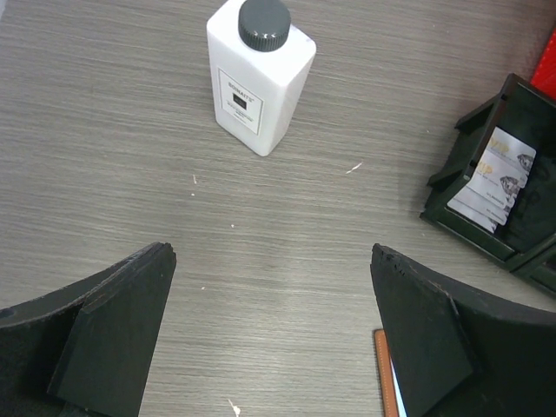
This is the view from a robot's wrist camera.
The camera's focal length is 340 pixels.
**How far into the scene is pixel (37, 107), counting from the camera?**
about 37.1 cm

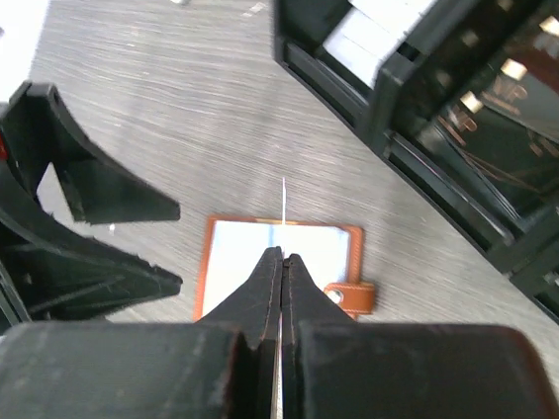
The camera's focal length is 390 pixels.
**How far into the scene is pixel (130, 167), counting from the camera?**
about 45.6 cm

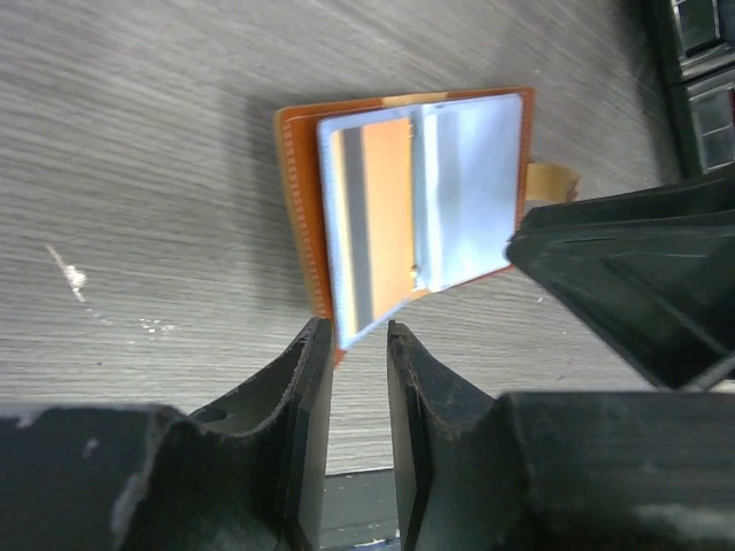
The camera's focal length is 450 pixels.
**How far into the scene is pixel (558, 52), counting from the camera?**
about 24.3 cm

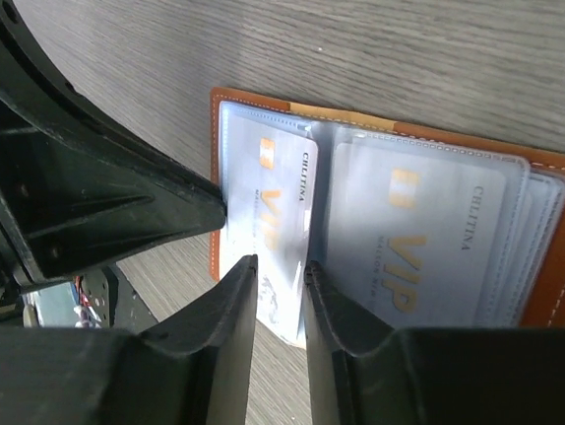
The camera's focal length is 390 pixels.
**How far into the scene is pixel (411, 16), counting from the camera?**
about 11.0 cm

